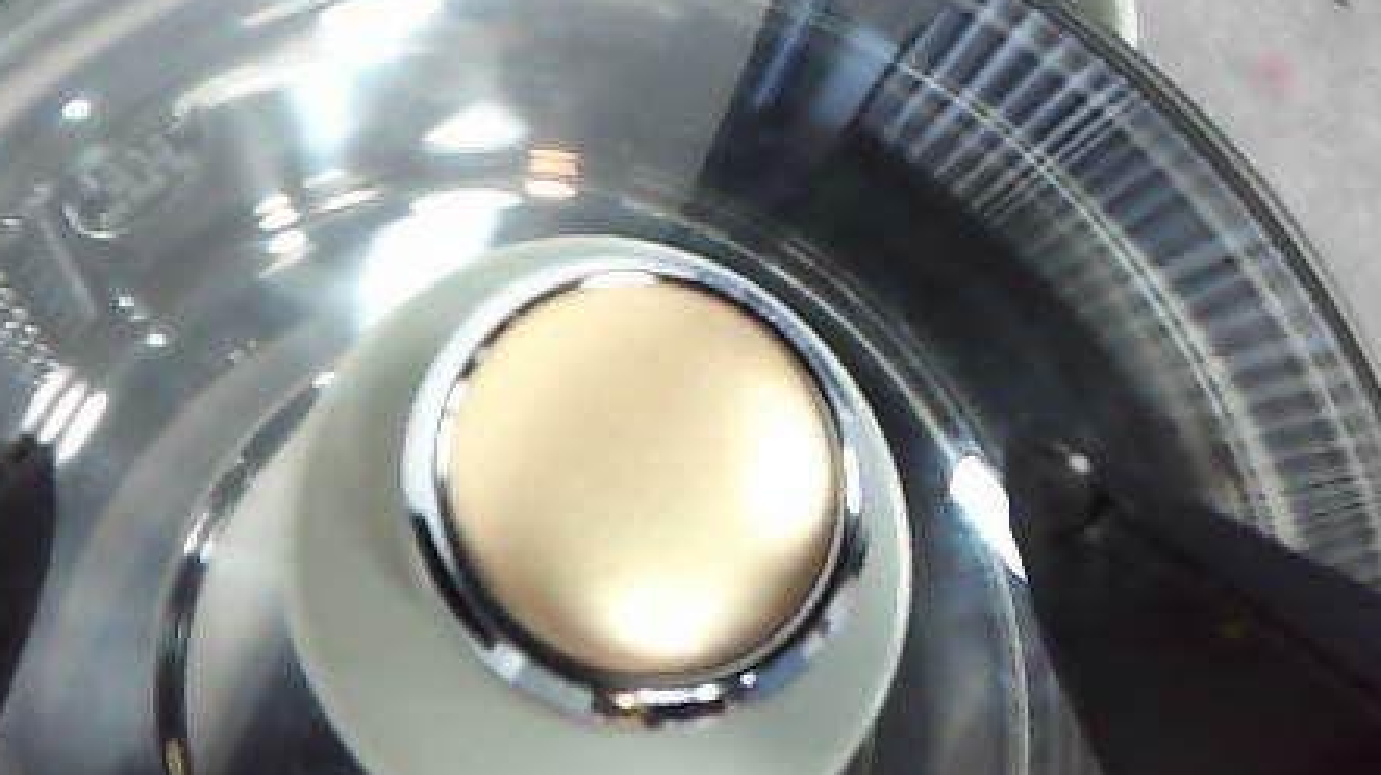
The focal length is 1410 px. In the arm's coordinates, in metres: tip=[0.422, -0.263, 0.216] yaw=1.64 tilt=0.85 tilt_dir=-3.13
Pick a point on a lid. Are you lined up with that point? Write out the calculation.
Lid: at (129, 220)
Spot straight below the gripper: (528, 492)
Offset right in the image ≈ -0.062 m
Offset up in the image ≈ 0.068 m
Image right, in the arm's axes = (cos(yaw), sin(yaw)) = (cos(1.64), sin(1.64)) = (-0.069, 0.998)
Image up, in the arm's axes = (-sin(yaw), cos(yaw)) = (-0.998, -0.069)
Move = offset right × image right + offset up × image up = -0.062 × (-0.069, 0.998) + 0.068 × (-0.998, -0.069) = (-0.064, -0.067) m
Goal = tip + move = (0.422, -0.263) + (-0.064, -0.067) = (0.358, -0.330) m
Distance to move = √((-0.064)² + (-0.067)²) = 0.093 m
Lined up (within 0.02 m)? 0.093 ≥ 0.02, so no
